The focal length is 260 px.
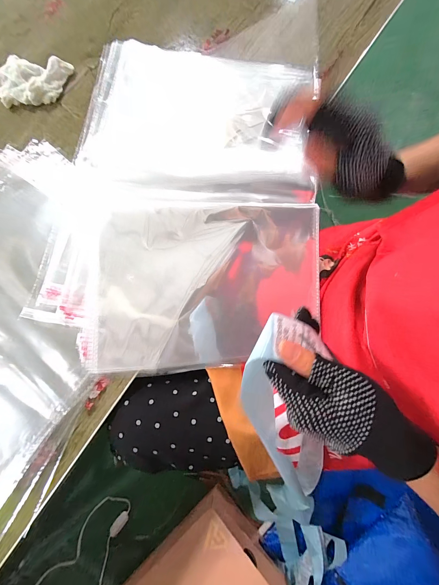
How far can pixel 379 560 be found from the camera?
2.147 ft

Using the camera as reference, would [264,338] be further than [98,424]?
No

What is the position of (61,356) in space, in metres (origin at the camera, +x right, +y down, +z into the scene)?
(-0.199, 0.080, 0.331)

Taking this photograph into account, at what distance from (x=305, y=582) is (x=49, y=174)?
1.002m

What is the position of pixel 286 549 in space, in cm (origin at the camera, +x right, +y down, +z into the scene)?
(17.0, 64.5, 66.1)

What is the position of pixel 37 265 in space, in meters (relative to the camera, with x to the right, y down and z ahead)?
(-0.246, -0.037, 0.352)

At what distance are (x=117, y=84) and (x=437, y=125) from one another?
114.0 centimetres

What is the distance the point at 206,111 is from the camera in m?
0.378

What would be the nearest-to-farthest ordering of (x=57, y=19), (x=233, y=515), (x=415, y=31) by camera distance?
(x=57, y=19) → (x=233, y=515) → (x=415, y=31)

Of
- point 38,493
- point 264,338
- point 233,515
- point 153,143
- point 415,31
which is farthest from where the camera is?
point 415,31

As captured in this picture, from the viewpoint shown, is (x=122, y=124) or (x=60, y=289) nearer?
(x=60, y=289)

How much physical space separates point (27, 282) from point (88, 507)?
0.732 m

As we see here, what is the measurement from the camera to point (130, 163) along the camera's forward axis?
36.4 cm

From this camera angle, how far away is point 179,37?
1.364 feet

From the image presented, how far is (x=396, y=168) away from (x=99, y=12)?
0.546 meters

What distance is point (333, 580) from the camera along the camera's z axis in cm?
65.9

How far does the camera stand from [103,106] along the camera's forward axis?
15.32 inches

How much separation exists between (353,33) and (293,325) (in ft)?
1.717

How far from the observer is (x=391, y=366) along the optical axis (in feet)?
0.790

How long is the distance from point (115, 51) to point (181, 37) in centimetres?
11.1

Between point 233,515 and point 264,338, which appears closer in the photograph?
point 264,338

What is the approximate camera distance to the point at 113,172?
1.190ft

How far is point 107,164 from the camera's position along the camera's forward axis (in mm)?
368
